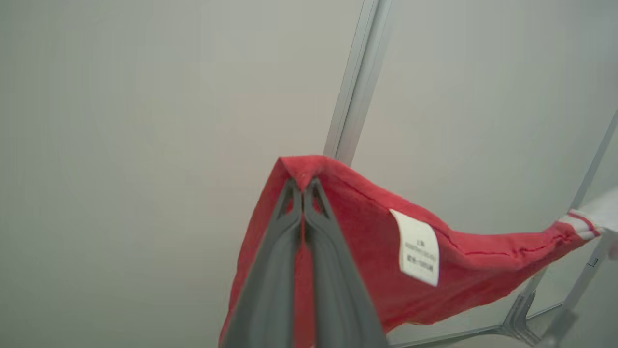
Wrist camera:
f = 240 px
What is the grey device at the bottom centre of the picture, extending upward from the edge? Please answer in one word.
Gripper

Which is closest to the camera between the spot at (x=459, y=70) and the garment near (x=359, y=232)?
When the spot at (x=459, y=70) and the garment near (x=359, y=232) are compared by distance to the camera, the closer is the garment near (x=359, y=232).

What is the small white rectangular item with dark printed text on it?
It is a label attached to a piece of red fabric.

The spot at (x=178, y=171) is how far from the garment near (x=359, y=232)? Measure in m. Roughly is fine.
The spot at (x=178, y=171) lies at a distance from the garment near (x=359, y=232) of about 0.31 m.

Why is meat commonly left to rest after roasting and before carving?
Resting helps the meat retain its juices when it is carved.

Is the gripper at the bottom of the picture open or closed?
The gripper is closed, with its fingertips pinching the fabric.

